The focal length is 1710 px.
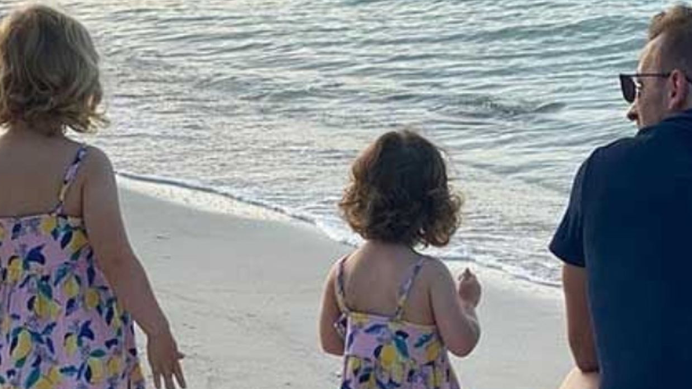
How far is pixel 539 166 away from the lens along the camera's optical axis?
377 inches

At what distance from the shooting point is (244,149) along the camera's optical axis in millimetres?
10099

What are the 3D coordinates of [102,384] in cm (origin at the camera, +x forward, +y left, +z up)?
(357, 51, -40)

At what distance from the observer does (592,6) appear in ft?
52.8

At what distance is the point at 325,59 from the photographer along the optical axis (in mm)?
13997

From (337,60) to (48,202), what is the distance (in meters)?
10.5

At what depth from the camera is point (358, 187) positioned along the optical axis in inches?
145

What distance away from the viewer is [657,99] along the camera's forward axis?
3065 millimetres

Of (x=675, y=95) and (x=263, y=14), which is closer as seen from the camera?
(x=675, y=95)

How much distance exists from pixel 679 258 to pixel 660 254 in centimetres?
3

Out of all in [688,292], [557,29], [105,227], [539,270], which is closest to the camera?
[688,292]

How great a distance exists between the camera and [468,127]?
1105 cm

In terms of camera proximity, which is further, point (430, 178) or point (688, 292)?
point (430, 178)

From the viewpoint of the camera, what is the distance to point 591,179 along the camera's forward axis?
2953 millimetres

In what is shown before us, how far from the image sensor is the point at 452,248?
7.43 m

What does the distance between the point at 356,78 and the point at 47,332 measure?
9570mm

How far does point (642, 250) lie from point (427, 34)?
12.7m

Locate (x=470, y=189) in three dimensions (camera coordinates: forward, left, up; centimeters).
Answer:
(882, -65, 3)

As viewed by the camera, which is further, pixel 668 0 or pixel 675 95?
pixel 668 0

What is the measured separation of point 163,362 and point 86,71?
0.62 meters

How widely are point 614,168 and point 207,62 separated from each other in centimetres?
1123

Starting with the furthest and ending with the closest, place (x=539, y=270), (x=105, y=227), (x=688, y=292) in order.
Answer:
(x=539, y=270), (x=105, y=227), (x=688, y=292)

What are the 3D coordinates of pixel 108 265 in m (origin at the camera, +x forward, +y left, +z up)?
(3.46, 0.48, -0.14)
